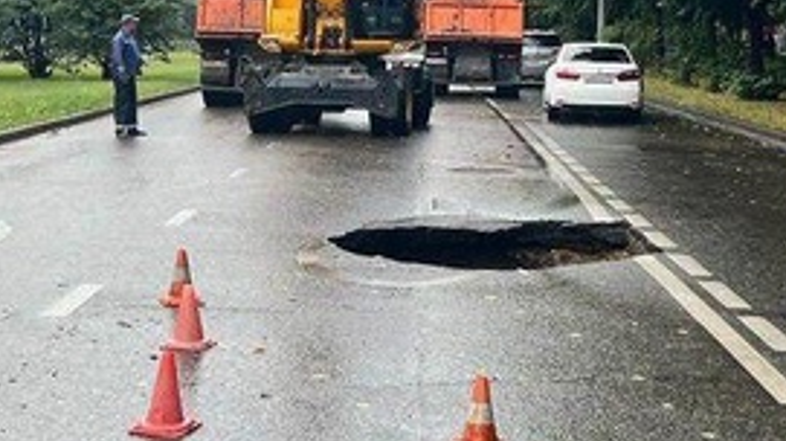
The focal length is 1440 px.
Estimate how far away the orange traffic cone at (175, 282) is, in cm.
843.0
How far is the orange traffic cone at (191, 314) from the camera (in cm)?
740.8
